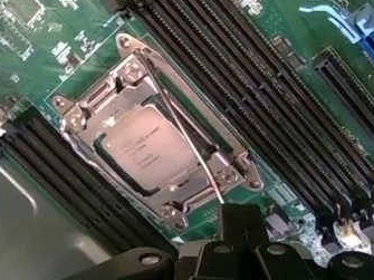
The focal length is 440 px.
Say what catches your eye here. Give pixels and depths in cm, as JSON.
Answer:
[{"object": "socket", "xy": [155, 148], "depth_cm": 22.3}]

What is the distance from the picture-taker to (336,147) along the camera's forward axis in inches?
7.72

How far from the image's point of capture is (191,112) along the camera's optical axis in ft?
0.693

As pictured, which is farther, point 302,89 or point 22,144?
point 22,144

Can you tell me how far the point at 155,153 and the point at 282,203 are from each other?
0.230 ft

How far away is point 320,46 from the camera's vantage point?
0.178m

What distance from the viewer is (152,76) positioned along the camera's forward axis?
8.02 inches

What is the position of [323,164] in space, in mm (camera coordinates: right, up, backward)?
(63, -11, -203)

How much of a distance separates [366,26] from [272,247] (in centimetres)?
9.0

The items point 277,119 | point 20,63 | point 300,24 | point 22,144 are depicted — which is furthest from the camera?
point 22,144

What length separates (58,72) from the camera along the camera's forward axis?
8.94 inches

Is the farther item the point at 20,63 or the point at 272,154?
the point at 20,63

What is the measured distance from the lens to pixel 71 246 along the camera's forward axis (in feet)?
0.926

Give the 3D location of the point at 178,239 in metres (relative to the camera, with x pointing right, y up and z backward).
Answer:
(-0.005, -0.058, -0.266)

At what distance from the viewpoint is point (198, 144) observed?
0.714 ft

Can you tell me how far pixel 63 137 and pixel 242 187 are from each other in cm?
10.3

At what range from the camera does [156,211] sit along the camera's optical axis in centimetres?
25.1

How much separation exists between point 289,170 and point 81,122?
10.9 centimetres
